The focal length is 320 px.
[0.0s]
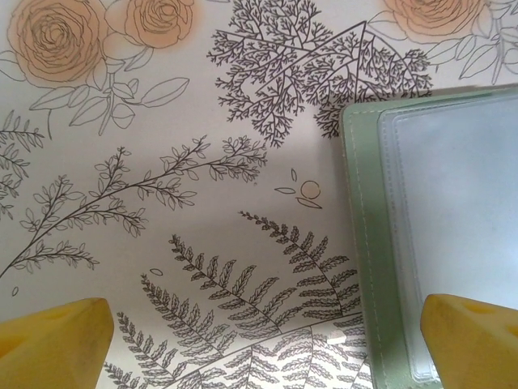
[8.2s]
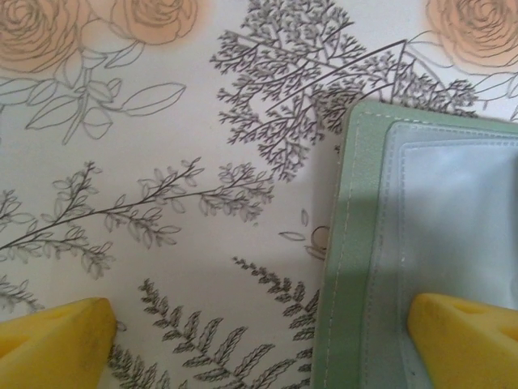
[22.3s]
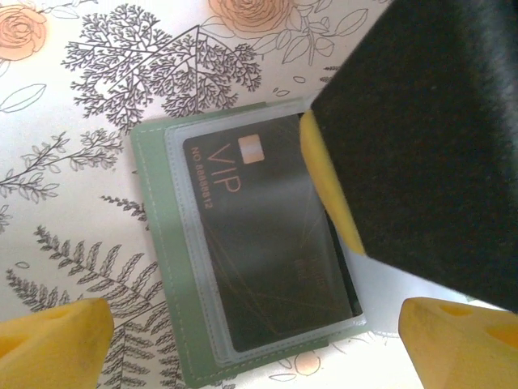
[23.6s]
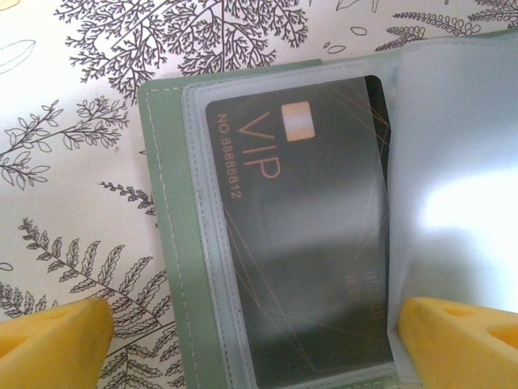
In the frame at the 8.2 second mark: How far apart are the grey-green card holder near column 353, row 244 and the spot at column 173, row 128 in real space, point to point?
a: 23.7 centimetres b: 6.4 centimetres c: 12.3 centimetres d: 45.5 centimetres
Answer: b: 6.4 centimetres
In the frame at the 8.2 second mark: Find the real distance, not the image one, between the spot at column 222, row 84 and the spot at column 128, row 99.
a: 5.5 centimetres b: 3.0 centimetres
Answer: b: 3.0 centimetres
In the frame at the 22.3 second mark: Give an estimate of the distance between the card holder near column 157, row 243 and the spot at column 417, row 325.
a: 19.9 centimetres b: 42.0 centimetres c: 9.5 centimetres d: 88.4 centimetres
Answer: c: 9.5 centimetres
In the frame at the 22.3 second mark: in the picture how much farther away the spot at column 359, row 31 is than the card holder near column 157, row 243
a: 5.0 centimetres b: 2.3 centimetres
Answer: b: 2.3 centimetres
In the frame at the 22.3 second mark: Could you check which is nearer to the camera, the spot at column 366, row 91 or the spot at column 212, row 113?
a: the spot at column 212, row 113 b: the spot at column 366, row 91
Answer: b: the spot at column 366, row 91
